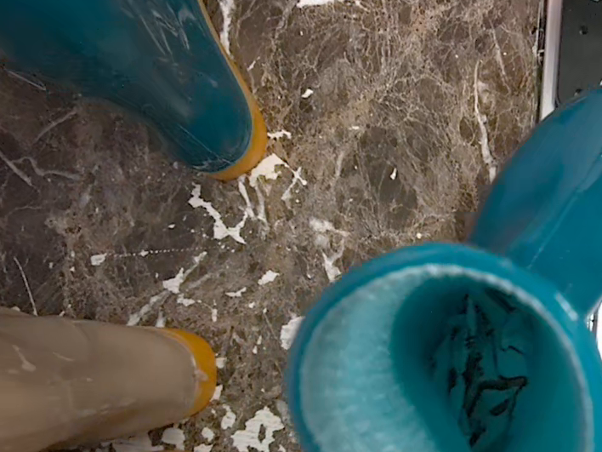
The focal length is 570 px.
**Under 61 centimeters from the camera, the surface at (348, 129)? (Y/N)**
Y

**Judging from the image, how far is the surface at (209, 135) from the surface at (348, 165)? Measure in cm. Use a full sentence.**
The distance separating the surface at (209, 135) and the surface at (348, 165) is roughly 9.1 centimeters.

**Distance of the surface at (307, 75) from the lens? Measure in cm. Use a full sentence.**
The distance from the camera to the surface at (307, 75) is 43.7 centimeters.

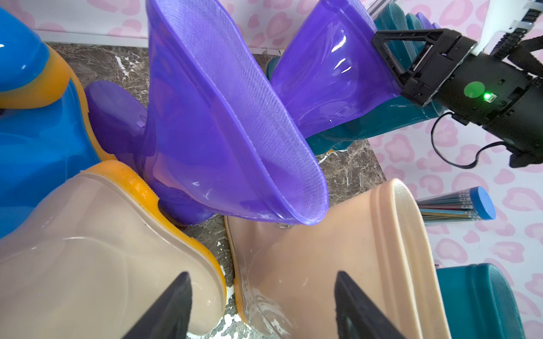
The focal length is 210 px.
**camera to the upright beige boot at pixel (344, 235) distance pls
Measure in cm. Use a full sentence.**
The photo places the upright beige boot at pixel (344, 235) at a depth of 19.1 centimeters.

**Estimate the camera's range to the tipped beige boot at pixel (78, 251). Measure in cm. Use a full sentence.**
In this image, the depth of the tipped beige boot at pixel (78, 251) is roughly 15.1 centimeters.

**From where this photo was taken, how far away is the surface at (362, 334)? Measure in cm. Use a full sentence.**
Relative to the camera, the surface at (362, 334) sits at a depth of 7.3 centimeters.

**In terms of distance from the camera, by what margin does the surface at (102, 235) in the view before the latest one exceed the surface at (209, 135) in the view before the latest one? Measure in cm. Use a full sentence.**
Along the optical axis, the surface at (102, 235) in the view before the latest one is offset behind the surface at (209, 135) in the view before the latest one by 8.6 centimeters.

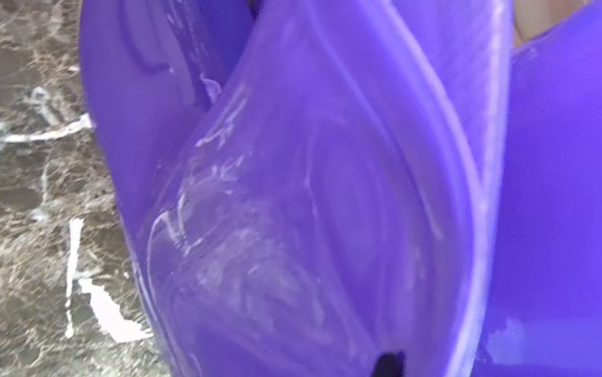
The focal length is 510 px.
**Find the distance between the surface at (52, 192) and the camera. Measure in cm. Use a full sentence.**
From the viewpoint of this photo, the surface at (52, 192) is 30.5 centimeters away.

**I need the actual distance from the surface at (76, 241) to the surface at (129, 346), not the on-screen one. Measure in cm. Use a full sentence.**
The actual distance between the surface at (76, 241) and the surface at (129, 346) is close to 6.0 centimeters.

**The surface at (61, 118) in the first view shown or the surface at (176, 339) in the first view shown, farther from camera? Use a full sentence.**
Depth comparison of the surface at (61, 118) in the first view shown and the surface at (176, 339) in the first view shown: the farther is the surface at (61, 118) in the first view shown.

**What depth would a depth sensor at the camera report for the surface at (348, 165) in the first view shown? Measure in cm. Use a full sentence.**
Seen from the camera, the surface at (348, 165) in the first view shown lies at a depth of 41.8 centimeters.

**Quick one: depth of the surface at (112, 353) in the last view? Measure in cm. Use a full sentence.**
The camera depth at the surface at (112, 353) in the last view is 31.5 centimeters.

